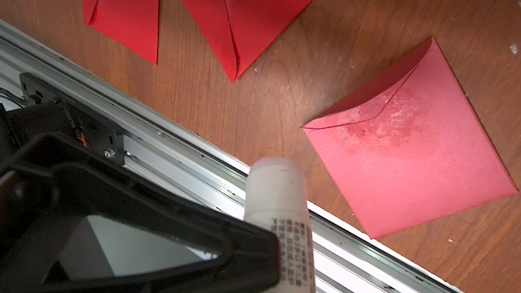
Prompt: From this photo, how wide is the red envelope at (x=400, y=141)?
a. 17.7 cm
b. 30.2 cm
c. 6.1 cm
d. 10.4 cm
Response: d

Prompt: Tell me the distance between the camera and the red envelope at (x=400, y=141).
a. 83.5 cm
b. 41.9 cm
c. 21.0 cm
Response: c

